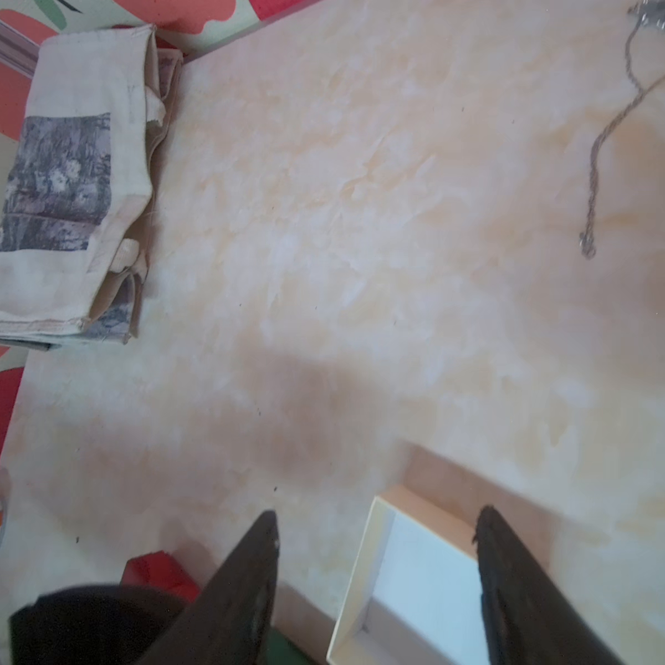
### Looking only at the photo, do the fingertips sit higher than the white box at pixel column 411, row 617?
Yes.

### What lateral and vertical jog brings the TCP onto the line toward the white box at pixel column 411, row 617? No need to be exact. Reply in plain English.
Jog 20 mm to the right and 143 mm down.

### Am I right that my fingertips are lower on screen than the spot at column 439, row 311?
Yes.

